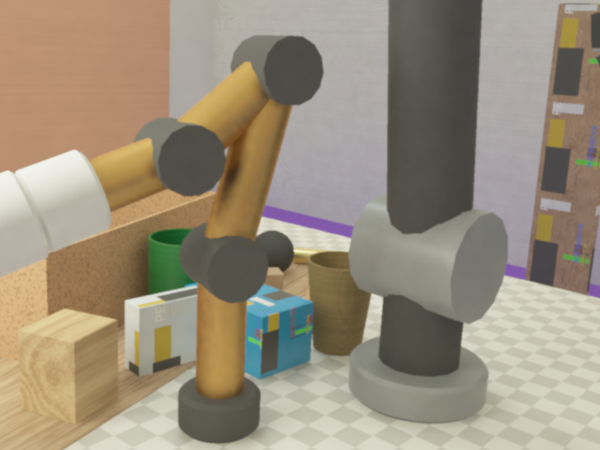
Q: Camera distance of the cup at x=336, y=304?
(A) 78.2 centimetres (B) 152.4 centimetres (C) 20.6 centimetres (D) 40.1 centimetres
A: (A)
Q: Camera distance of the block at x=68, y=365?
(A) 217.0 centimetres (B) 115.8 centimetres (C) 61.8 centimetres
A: (C)
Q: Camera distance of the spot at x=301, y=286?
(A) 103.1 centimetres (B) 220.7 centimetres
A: (A)
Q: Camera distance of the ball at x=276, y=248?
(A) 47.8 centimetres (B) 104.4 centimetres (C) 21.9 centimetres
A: (B)
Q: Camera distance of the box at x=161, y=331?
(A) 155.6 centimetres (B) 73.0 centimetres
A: (B)
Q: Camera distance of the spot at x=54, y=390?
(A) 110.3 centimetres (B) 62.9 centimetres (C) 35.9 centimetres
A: (B)
